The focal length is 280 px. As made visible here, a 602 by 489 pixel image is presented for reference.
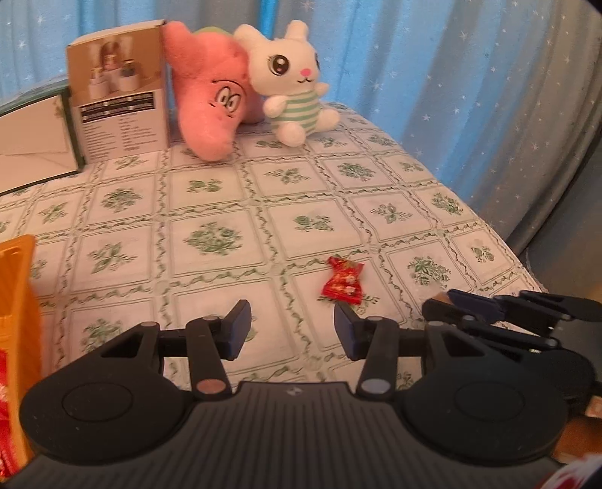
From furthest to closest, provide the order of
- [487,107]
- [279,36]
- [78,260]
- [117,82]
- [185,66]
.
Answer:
[487,107] → [279,36] → [185,66] → [117,82] → [78,260]

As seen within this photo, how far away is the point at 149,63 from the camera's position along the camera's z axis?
0.270 metres

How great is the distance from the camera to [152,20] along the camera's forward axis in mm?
422

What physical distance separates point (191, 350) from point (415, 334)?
2.98 inches

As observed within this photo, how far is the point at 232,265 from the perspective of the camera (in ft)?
0.787

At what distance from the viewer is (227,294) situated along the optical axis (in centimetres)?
22.0

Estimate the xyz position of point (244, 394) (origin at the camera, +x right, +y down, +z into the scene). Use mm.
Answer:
(-11, 36, 57)

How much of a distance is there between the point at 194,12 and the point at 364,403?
0.659 metres

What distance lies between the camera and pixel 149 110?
31.5cm

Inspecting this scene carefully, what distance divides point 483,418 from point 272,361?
0.542 feet

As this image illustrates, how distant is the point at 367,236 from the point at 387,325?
200 millimetres

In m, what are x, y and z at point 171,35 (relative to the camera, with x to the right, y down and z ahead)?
(-0.157, -0.259, 0.266)

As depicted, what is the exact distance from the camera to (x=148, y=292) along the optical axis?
0.209 metres

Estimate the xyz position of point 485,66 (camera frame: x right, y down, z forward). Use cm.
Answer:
(51.1, -45.6, 51.2)

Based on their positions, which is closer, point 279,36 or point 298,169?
point 298,169

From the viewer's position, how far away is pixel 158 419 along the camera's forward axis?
0.045 meters

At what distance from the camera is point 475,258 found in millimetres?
290

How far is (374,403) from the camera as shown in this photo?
0.175 feet

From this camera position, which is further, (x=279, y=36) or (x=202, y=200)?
(x=279, y=36)

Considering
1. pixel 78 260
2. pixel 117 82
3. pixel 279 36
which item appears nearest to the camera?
pixel 78 260

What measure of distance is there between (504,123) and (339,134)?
28.04 inches

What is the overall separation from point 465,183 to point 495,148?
18.6 centimetres

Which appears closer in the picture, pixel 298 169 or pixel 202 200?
pixel 202 200
